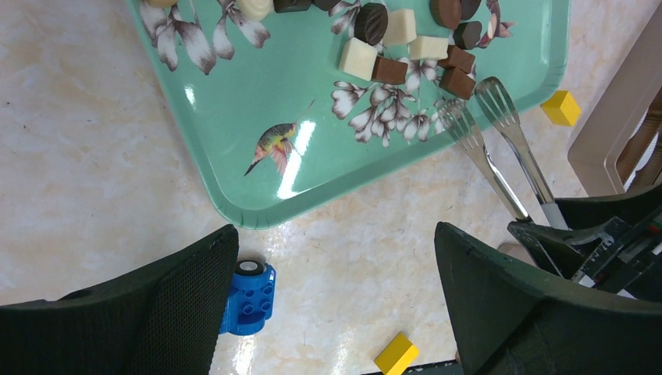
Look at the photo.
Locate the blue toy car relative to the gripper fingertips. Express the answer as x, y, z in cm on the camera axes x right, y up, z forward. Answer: (-7.5, -8.4, 13.8)
